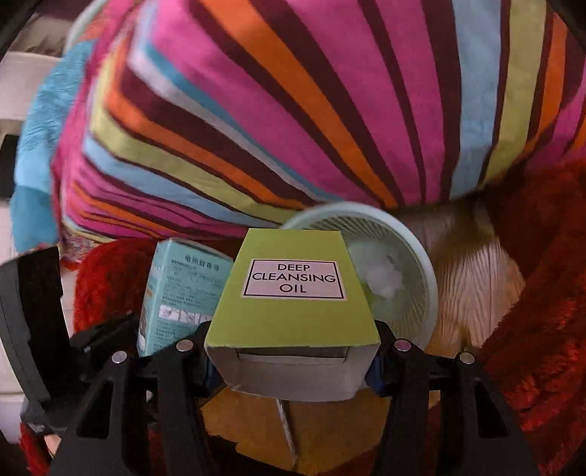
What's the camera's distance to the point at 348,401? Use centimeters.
It's roughly 49.6 centimeters from the lens.
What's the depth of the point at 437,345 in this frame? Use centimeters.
The point at 437,345 sits about 40.8 centimeters away.
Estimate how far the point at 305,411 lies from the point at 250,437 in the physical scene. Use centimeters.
Approximately 36.9 centimeters.
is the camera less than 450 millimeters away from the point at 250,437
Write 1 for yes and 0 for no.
0
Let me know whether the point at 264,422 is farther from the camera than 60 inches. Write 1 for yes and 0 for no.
0
